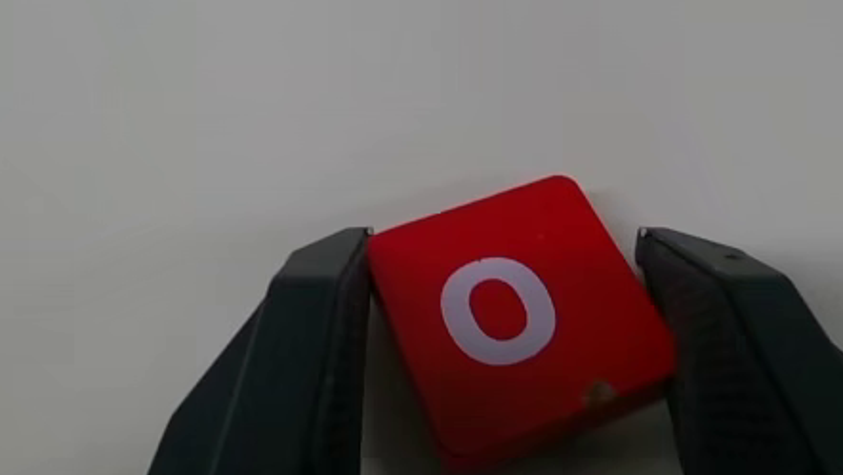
Q: Edge to edge, how wide is the red letter block at column 519, row 317?
[A] 3 centimeters
[B] 1 centimeter
A: A
Q: Can you tell how far the red letter block at column 519, row 317 is from the camera?
[A] 17 centimeters
[B] 9 centimeters
[C] 5 centimeters
A: B
